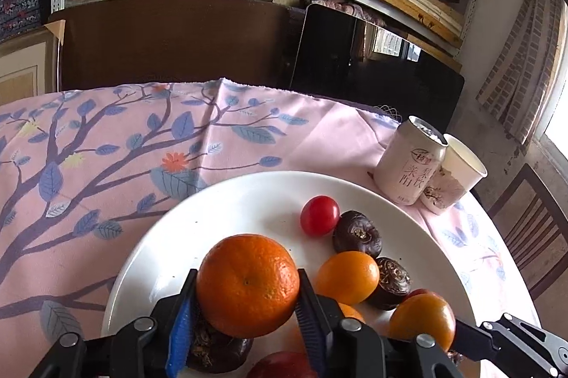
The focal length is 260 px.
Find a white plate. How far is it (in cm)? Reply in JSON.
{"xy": [238, 203], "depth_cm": 18.1}
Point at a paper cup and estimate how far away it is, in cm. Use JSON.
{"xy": [461, 169], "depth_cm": 20.6}
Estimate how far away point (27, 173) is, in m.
0.189
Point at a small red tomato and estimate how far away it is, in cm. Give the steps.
Location: (319, 216)
Endpoints: (310, 235), (329, 197)
Size in the image = √((329 - 310)² + (235 - 197)²) = 42 px
Real size ≈ 3.2 cm
Depth = focal length × real size / size in the image = 260 × 3.2 / 42 = 19.8 cm
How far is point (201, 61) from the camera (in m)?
0.799
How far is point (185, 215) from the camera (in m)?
0.156
